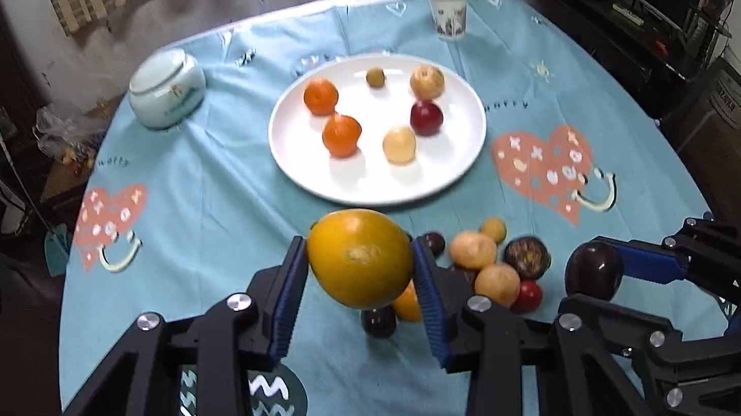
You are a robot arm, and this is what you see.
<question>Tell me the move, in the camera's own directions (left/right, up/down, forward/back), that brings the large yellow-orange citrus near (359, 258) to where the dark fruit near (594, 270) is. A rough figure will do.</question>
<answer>right by 0.10 meters, then down by 0.01 meters, then back by 0.01 meters</answer>
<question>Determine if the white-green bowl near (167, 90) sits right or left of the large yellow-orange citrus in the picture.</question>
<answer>left</answer>
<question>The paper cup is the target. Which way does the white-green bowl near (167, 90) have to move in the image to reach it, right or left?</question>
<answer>right</answer>
